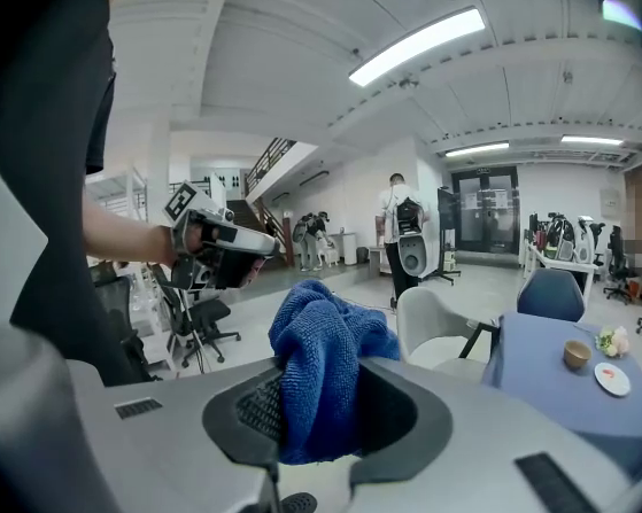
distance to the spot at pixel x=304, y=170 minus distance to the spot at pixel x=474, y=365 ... 13.3 ft
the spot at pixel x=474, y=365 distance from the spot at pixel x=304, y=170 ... 16.8 ft
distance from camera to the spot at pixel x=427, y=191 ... 10.0 ft
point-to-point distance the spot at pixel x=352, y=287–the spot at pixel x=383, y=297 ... 2.6 ft
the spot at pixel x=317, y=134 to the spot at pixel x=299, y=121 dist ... 1.2 ft
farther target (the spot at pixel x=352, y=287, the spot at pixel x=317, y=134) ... the spot at pixel x=352, y=287
